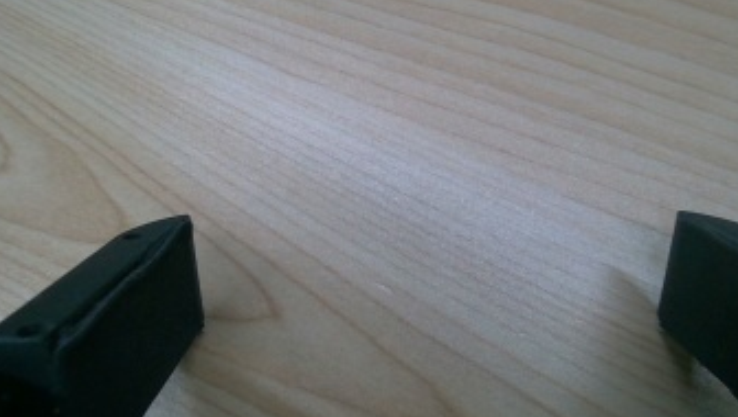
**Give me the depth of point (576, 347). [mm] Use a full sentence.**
From the look of it, point (576, 347) is 92 millimeters from the camera.

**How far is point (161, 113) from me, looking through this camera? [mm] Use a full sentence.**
Looking through the camera, point (161, 113) is about 120 millimeters away.

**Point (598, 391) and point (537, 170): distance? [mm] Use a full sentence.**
Point (598, 391) and point (537, 170) sit about 48 millimeters from each other.

